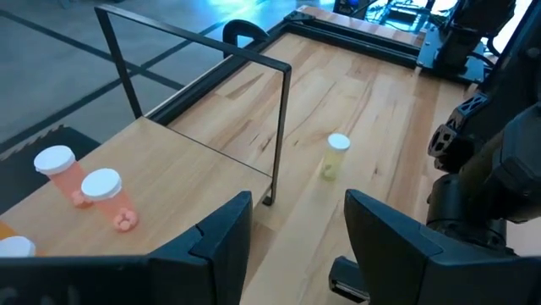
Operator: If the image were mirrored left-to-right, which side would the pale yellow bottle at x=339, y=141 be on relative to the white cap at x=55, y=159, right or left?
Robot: left
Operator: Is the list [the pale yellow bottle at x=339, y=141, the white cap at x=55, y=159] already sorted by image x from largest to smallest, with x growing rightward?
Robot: yes
